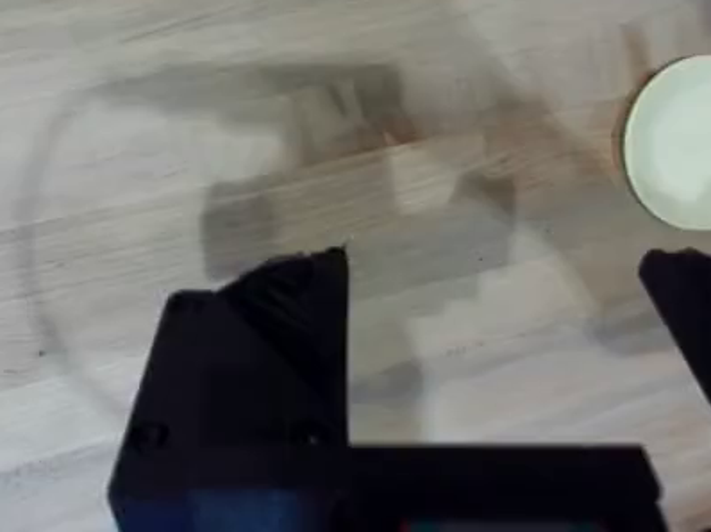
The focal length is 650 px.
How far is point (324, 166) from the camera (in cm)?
40.0
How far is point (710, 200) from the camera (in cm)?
43.5
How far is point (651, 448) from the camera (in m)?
0.456
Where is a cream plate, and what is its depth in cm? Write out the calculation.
Position in the image: (704, 136)
Edges: (703, 56), (703, 229)
Size in the image = 229 - 56 = 173 px
Actual size ~ 11.4 cm
Depth = focal length * actual size / size in the image = 650 * 11.4 / 173 = 42.8 cm
